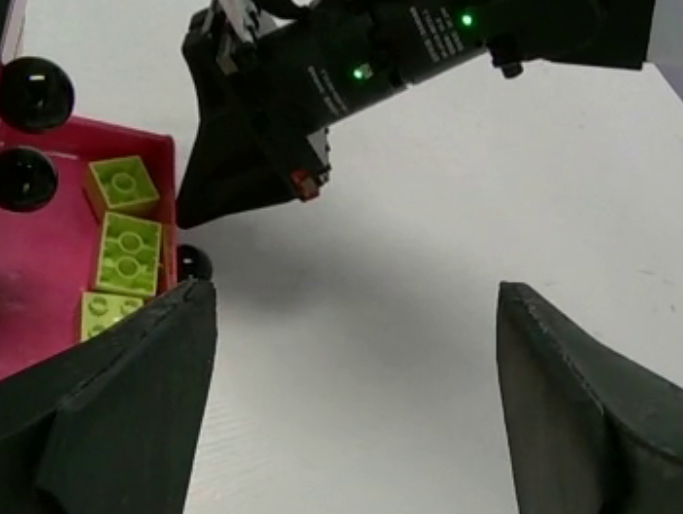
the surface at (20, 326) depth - 40.1 cm
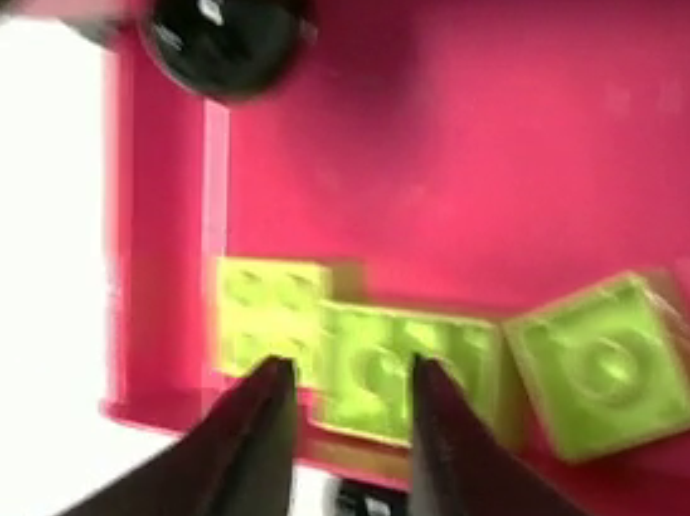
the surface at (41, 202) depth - 35.0 cm
